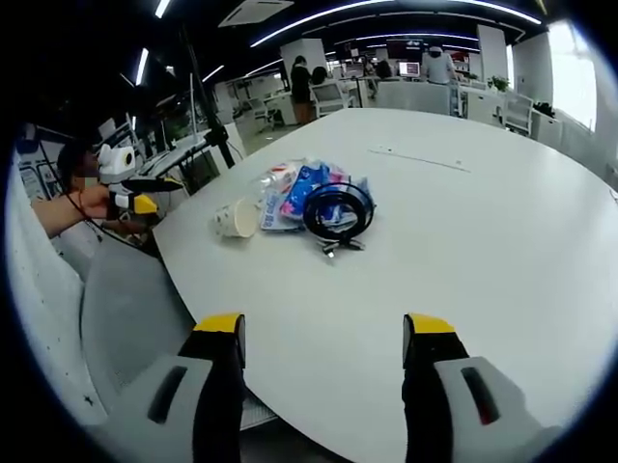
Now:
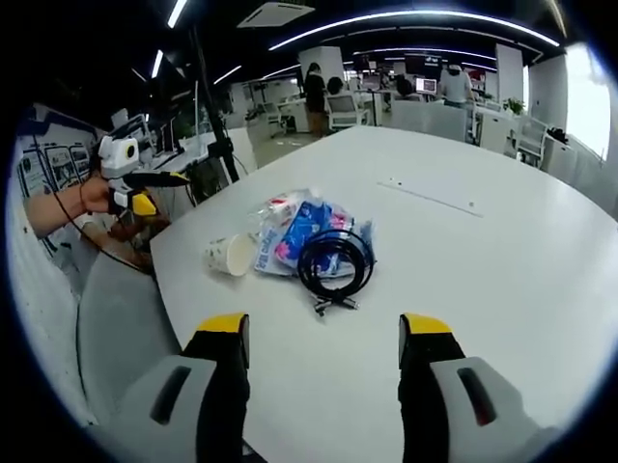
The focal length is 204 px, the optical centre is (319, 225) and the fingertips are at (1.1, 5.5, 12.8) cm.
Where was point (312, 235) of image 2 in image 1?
[313, 190]
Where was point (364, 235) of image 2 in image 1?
[362, 187]
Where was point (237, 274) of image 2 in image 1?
[245, 235]
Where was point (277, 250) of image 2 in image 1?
[282, 208]
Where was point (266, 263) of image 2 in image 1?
[273, 222]
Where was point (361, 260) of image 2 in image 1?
[362, 209]
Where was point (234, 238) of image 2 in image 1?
[239, 203]
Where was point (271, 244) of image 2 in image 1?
[275, 206]
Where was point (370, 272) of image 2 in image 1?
[371, 217]
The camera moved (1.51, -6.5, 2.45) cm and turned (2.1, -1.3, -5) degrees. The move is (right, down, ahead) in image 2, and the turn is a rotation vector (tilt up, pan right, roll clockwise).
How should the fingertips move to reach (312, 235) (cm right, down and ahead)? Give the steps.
Match in image 1: (313, 190)
Lens distortion: small
Corrected for the turn = (313, 190) rotated by (-2.1, 1.3, 5) degrees = (320, 197)
Disparity in y = 197 - 235 = -38 px
Pixels from centre = 197 - 225 = -28 px
Depth = (focal length * move down - pixels from centre * move ahead) / disparity = (204 * (-6.5) - (-28) * 2.45) / (-38) = (-1326 - (-68.6)) / (-38) = -1257.4 / (-38) = 33.1 cm
Right of the camera = (x - centre x) * depth / focal length = (312 - 319) * 33.1 / 204 = -1.1 cm
Down from the camera = (y - centre y) * depth / focal length = (235 - 225) * 33.1 / 204 = 1.6 cm
Offset = (right, down, depth) - fingertips = (-1.1, 1.6, 33.1) - (1.1, 5.5, 12.8) = (-2.2, -3.9, 20.3) cm
Would the fingertips close on that exact spot? no
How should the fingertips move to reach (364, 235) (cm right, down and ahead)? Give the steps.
Match in image 1: (362, 187)
Lens distortion: small
Corrected for the turn = (362, 187) rotated by (-2.1, 1.3, 5) degrees = (369, 199)
Disparity in y = 199 - 235 = -36 px
Pixels from centre = 199 - 225 = -26 px
Depth = (focal length * move down - pixels from centre * move ahead) / disparity = (204 * (-6.5) - (-26) * 2.45) / (-36) = (-1326 - (-63.7)) / (-36) = -1262.3 / (-36) = 35.1 cm
Right of the camera ≈ 8.0 cm
Down from the camera ≈ 1.9 cm
Offset = (right, down, depth) - fingertips = (8.0, 1.9, 35.1) - (1.1, 5.5, 12.8) = (6.9, -3.6, 22.3) cm
Would the fingertips close on that exact spot? no
